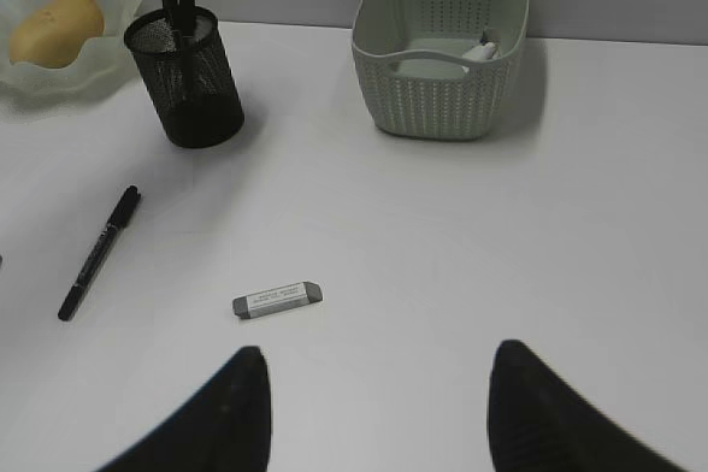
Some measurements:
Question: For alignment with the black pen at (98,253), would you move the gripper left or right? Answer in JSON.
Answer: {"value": "left"}

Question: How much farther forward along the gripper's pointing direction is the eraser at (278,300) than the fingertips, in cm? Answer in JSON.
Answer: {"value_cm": 28.5}

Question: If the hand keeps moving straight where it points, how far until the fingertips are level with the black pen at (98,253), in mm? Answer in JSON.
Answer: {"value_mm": 347}

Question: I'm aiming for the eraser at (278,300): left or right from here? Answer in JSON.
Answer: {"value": "left"}

